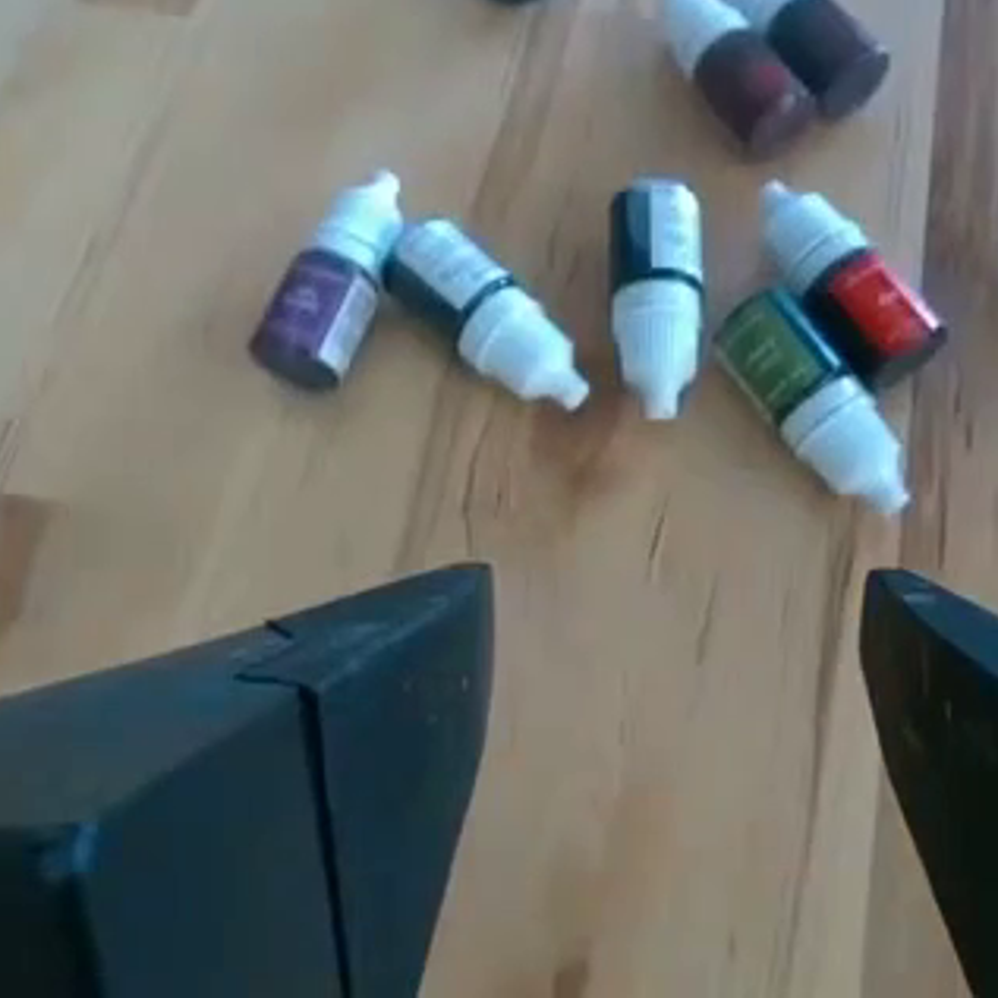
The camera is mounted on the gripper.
> Fingers open to 30mm. Is the dark bottle at (306, 338) narrow enough for them?
(A) No
(B) Yes
(B) Yes
> Which way sideways should the dark bottle at (306, 338) move so that it sits halfway across the photo horizontally?
(A) left
(B) right
(B) right
> Looking through the camera, how would the dark bottle at (306, 338) have to move, left/right, up/down and forward/back, to end up at the outlier bottle at (454, 288)?
(A) 28mm left, 10mm up, 3mm forward
(B) 28mm right, 10mm up, 3mm forward
(B) 28mm right, 10mm up, 3mm forward
